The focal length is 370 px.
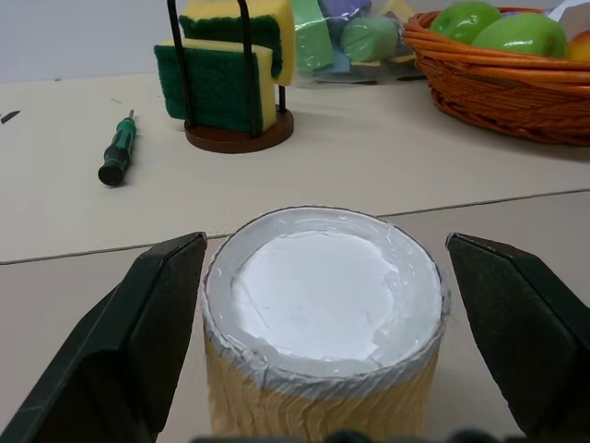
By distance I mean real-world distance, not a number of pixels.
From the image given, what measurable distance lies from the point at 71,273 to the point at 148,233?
45 mm

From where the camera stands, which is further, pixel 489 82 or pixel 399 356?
pixel 489 82

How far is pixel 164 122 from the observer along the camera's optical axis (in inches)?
14.05

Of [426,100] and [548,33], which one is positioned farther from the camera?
[426,100]

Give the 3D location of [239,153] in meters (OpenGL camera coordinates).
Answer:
(-0.047, 0.057, -0.301)

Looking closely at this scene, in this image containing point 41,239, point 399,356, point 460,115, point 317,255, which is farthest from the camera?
point 460,115

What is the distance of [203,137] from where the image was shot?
30.2cm

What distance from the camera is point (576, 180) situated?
251 mm

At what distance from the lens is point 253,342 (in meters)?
0.071

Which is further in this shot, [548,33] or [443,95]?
[443,95]

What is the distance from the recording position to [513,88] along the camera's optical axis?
26.5cm

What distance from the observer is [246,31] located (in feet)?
0.839

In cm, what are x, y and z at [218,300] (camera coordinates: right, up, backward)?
(-1.7, -1.7, -7.9)

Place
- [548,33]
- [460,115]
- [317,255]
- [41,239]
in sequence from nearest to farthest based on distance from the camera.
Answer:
[317,255]
[41,239]
[548,33]
[460,115]

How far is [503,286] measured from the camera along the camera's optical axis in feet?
0.253

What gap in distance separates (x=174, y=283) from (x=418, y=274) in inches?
2.18

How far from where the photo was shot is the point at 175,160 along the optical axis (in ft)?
0.967

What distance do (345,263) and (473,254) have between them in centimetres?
3.2

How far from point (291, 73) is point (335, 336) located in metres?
0.282

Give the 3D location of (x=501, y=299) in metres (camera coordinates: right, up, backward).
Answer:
(0.044, -0.016, -0.078)

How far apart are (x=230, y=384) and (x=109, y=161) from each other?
0.232m

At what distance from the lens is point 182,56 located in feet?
0.928

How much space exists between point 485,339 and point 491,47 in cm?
28.0
